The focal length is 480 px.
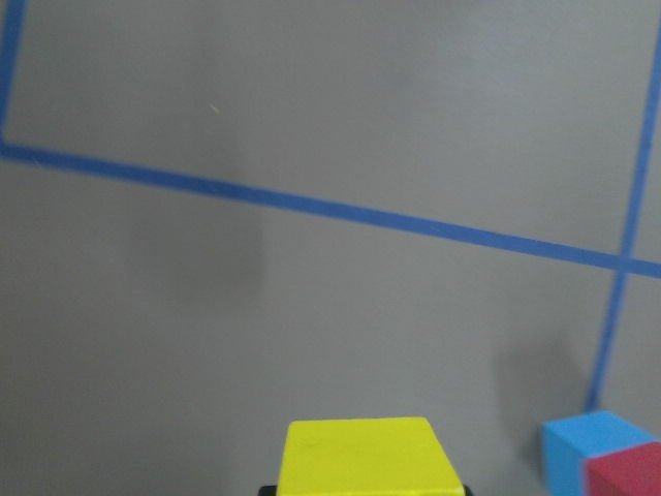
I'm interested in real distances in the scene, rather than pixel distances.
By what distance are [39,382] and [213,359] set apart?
100mm

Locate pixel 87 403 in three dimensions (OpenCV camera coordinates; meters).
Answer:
(-0.145, 0.092, 0.285)

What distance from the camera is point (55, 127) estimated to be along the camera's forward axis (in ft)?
0.894

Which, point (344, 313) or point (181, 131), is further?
point (344, 313)

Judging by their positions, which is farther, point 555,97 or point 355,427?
point 555,97

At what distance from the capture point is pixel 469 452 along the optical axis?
1.063 ft

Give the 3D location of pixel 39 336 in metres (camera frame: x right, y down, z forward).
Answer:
(-0.170, 0.050, 0.279)

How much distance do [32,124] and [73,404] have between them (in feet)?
0.539

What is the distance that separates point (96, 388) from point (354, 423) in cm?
19.0

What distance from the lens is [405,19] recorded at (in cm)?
29.7

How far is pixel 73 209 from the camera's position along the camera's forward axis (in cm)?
27.7

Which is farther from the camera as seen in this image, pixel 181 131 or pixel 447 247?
pixel 447 247

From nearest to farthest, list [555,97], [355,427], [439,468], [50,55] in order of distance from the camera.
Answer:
[439,468] → [355,427] → [50,55] → [555,97]

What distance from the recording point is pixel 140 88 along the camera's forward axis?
0.278m

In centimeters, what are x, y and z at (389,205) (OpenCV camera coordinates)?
(3.8, -2.8, 30.4)

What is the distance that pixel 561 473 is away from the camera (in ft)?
1.027

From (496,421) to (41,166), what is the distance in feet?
1.070

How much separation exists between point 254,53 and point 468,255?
0.603ft

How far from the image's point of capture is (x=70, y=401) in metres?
0.284

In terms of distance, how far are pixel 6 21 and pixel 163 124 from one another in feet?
0.328

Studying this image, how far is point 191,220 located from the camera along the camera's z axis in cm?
28.7

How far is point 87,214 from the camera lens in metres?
0.278

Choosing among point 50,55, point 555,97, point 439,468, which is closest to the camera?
point 439,468
